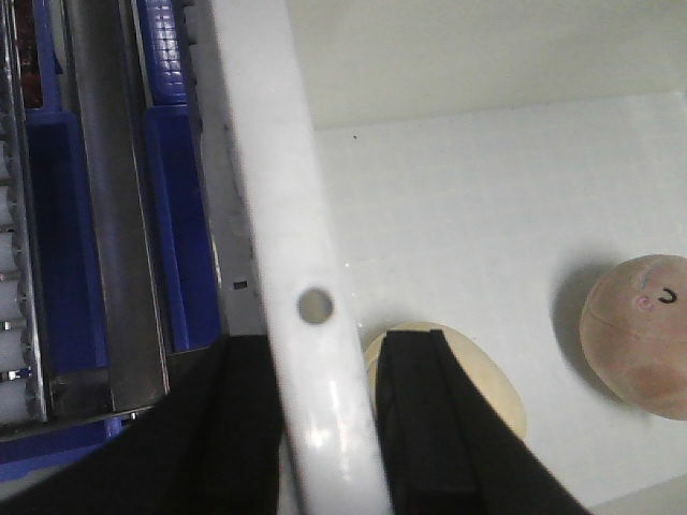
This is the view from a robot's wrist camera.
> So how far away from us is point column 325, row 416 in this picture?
8.0 centimeters.
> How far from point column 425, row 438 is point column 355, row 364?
1.5 centimeters.
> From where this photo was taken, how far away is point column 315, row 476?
7.8 centimeters.
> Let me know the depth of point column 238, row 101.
9.1 centimeters.
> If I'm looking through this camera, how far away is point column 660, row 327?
26.7 centimeters.
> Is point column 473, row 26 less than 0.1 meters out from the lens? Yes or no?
No.
